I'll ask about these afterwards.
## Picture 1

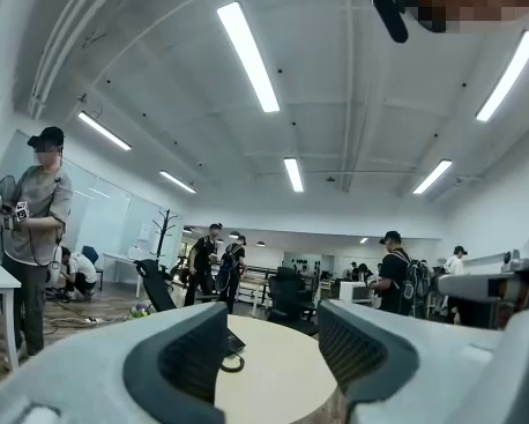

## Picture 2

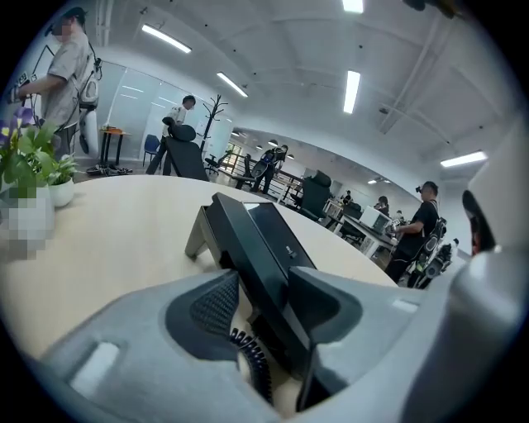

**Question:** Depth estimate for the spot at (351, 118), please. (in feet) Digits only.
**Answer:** 9.2

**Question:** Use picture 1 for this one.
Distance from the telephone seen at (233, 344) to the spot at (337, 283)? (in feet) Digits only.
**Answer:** 11.1

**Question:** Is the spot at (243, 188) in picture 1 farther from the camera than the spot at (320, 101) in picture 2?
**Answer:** yes

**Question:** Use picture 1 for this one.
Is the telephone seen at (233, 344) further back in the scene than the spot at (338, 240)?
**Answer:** no

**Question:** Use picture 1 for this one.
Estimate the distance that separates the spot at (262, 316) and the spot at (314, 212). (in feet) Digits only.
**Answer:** 9.7

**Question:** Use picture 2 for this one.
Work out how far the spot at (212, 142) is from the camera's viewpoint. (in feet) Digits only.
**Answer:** 14.2

